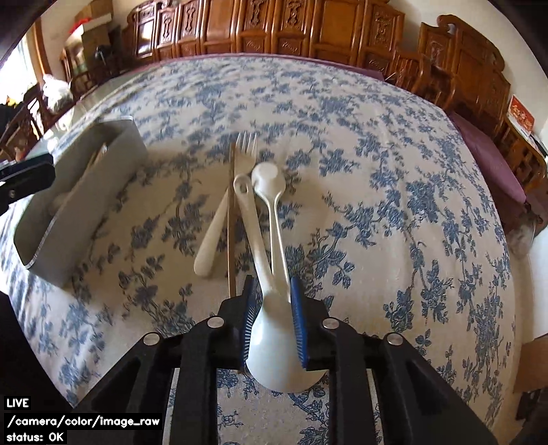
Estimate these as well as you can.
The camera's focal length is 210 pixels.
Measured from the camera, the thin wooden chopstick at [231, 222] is 17.1 centimetres away.
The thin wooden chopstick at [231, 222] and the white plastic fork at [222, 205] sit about 1.8 centimetres from each other.
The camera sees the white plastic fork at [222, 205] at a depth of 17.7 centimetres.
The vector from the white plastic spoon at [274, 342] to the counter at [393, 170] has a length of 22.5 centimetres.
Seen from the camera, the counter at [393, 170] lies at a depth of 21.6 centimetres.
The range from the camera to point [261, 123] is 25.5 centimetres.
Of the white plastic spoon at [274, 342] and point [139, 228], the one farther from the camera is point [139, 228].
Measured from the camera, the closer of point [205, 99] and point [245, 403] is point [245, 403].
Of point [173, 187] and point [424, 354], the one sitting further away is point [173, 187].
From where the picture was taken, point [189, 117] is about 27.0 centimetres away.
